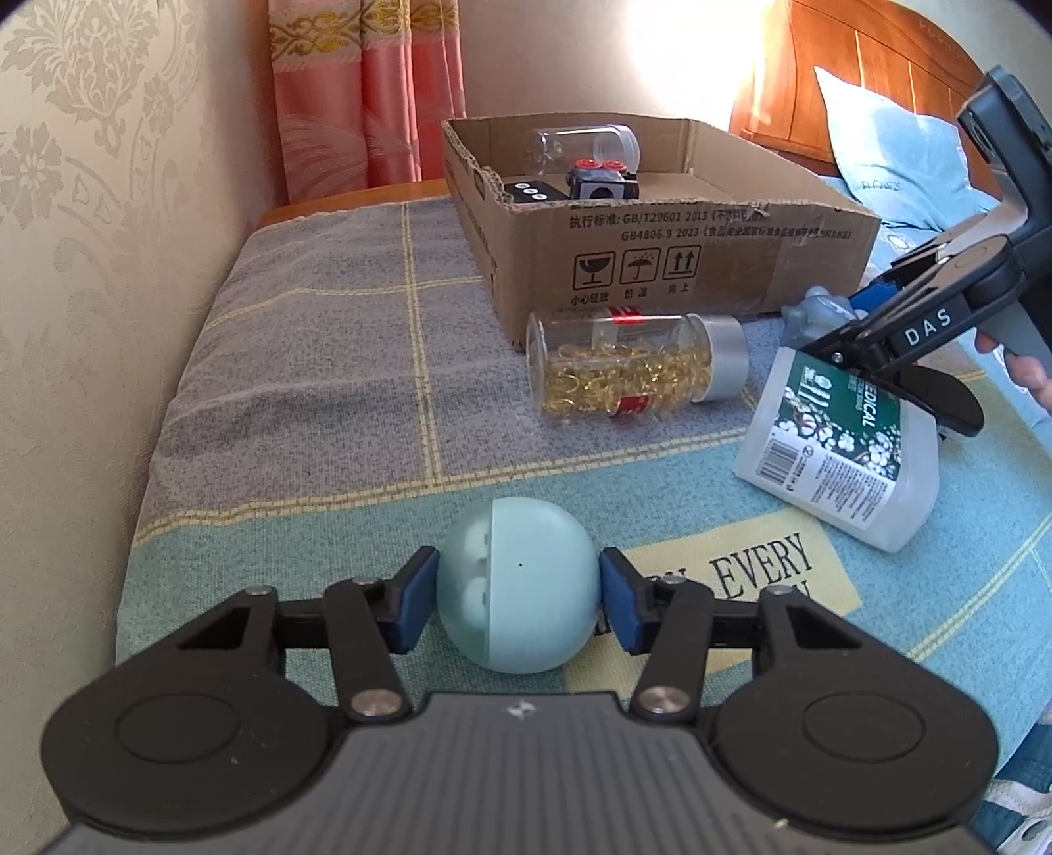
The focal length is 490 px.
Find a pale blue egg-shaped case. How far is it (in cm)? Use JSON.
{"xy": [520, 586], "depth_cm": 12.8}
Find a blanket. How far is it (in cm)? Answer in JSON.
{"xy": [329, 329], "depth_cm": 24.3}
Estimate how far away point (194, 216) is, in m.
0.266
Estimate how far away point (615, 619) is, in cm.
11.9
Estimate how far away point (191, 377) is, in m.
0.219
